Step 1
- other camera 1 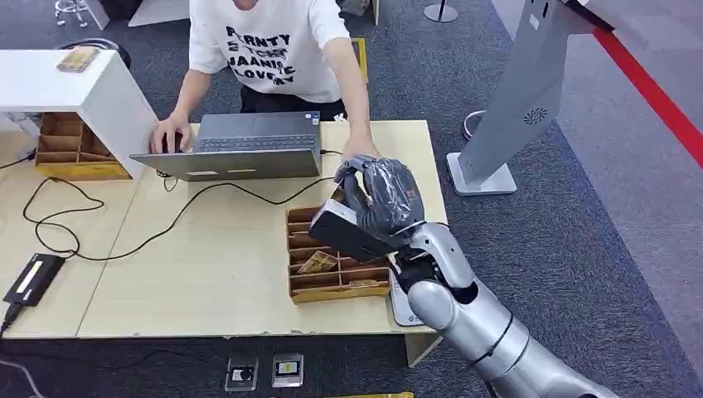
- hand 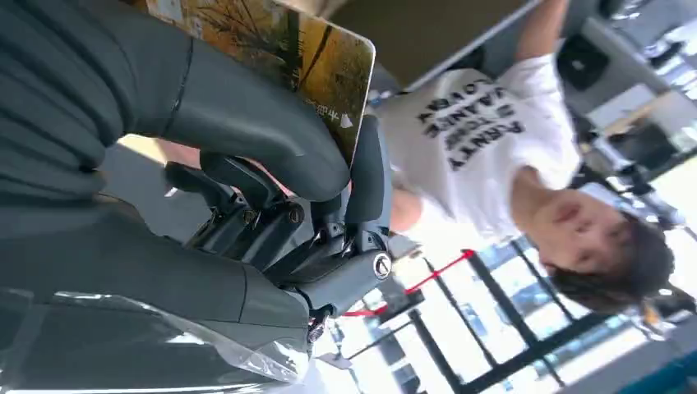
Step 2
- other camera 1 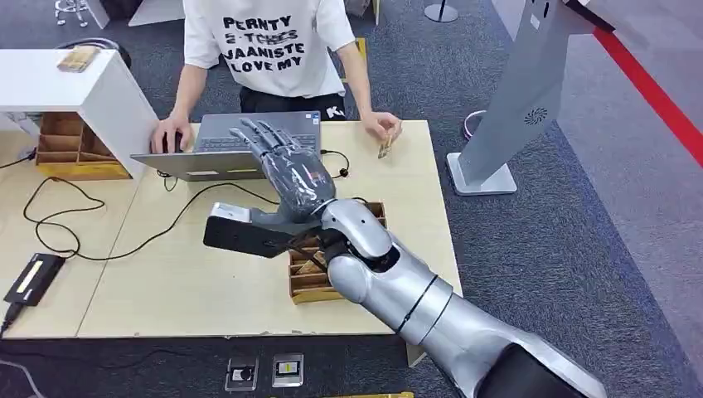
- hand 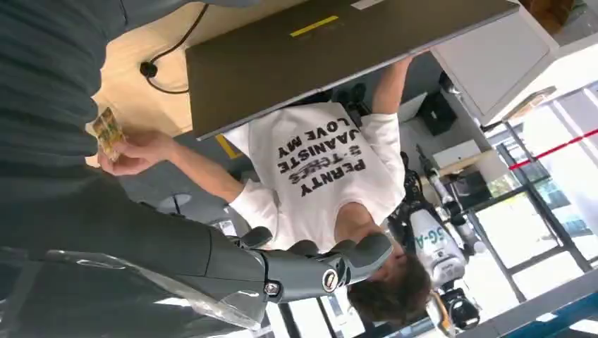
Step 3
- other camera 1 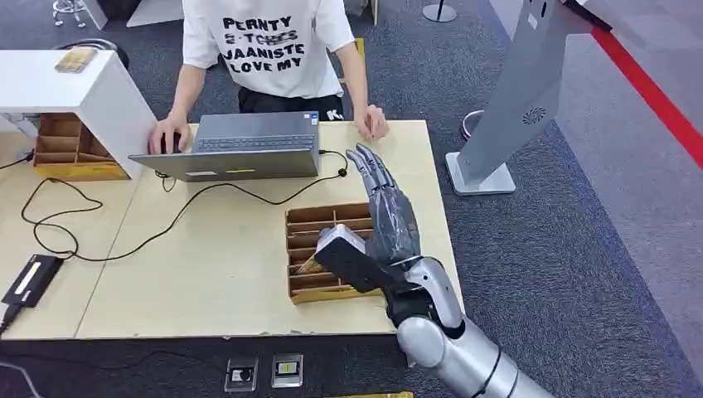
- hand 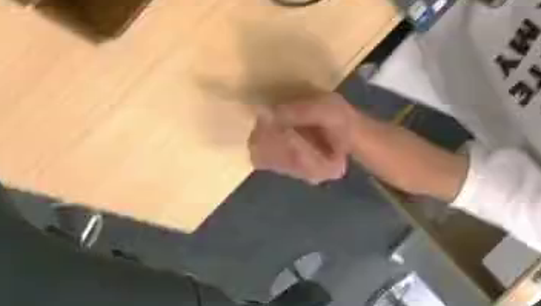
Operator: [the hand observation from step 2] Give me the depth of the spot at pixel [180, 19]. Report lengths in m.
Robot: 0.42 m.
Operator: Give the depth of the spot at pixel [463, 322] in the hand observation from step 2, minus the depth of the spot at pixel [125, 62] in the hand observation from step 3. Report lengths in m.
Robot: 1.19 m.
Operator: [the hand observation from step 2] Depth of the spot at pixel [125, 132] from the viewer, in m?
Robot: 0.58 m.
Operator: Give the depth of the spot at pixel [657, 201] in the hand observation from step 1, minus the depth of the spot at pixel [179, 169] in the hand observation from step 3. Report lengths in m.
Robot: 1.04 m.
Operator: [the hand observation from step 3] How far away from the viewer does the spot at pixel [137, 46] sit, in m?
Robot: 0.51 m.
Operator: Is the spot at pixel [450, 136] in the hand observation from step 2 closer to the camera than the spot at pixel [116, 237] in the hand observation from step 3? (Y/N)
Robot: N.
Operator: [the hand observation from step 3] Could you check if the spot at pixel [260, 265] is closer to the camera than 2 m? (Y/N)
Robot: N.
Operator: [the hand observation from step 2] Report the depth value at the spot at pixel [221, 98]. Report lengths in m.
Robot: 0.33 m.
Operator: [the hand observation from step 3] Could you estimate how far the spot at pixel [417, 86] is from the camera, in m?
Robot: 1.07 m.
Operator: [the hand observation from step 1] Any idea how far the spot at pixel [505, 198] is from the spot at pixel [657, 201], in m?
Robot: 1.45 m.
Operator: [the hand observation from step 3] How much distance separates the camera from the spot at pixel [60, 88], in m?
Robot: 0.50 m.
